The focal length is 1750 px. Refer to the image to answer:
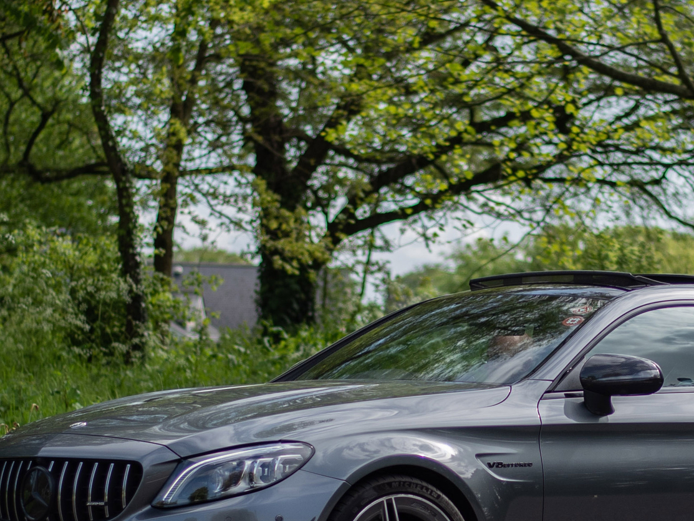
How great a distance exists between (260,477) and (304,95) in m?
19.4

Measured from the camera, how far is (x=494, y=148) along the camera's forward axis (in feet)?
79.9

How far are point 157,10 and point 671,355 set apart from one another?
15824 millimetres

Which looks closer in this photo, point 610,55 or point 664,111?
point 610,55

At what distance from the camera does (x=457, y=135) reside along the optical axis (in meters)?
21.5

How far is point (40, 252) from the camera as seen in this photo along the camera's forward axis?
31687mm

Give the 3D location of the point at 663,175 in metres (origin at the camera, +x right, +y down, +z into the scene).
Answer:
(5.01, -1.36, 27.53)

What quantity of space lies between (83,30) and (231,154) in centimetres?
869

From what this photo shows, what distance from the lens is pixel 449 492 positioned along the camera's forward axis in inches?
264

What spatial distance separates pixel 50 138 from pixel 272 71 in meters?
15.0

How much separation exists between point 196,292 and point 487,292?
1306 cm

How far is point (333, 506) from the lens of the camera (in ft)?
21.0

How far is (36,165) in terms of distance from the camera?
40.3 m

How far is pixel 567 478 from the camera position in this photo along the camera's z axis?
698 cm

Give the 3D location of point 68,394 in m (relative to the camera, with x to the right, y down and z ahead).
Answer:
(-2.32, 1.12, 14.88)

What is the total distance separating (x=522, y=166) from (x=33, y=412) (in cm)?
1154

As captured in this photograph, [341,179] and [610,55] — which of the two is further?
[341,179]

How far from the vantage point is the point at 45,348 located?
17013mm

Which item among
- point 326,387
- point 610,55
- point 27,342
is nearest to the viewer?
point 326,387

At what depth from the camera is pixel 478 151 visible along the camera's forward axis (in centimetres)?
2706

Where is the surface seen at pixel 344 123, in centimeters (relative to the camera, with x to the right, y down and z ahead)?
(-2, -187, 2421)

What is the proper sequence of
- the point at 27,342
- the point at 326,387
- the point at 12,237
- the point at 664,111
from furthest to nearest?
the point at 12,237 > the point at 664,111 > the point at 27,342 > the point at 326,387

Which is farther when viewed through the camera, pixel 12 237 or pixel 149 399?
pixel 12 237
